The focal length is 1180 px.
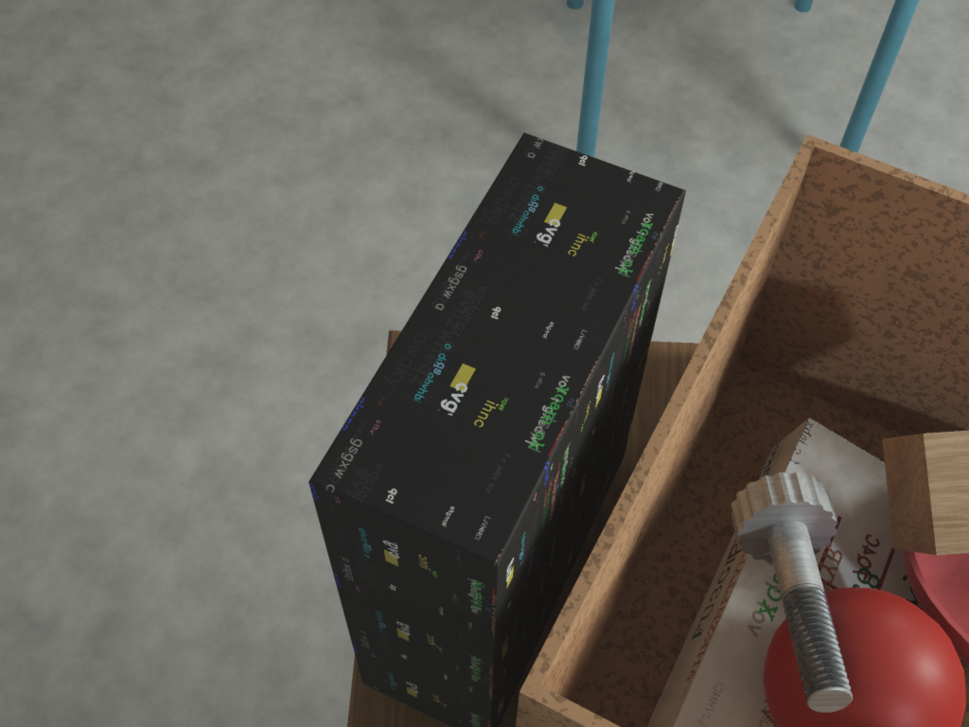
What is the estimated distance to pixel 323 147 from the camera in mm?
1796

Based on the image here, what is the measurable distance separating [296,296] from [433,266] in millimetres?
198

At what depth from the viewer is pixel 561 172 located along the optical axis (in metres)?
0.424

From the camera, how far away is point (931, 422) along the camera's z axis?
58.1cm

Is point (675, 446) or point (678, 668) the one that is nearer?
point (675, 446)

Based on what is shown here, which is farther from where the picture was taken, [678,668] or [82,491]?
[82,491]

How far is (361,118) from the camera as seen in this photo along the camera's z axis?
5.996 ft

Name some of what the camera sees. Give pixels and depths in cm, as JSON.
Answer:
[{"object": "box", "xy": [496, 431], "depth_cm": 36.8}]

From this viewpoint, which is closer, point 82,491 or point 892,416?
point 892,416

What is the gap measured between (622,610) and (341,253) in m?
1.203

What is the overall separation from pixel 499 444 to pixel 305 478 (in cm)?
116.5

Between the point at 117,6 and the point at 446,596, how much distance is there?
5.933 ft

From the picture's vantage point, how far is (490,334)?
387 millimetres

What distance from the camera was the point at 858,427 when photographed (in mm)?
602

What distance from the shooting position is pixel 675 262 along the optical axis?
1685 millimetres

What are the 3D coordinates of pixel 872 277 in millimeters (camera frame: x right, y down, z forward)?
(172, -38, 523)

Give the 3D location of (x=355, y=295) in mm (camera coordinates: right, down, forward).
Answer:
(-181, -95, 1650)

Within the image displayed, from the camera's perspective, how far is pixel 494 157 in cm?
178.7
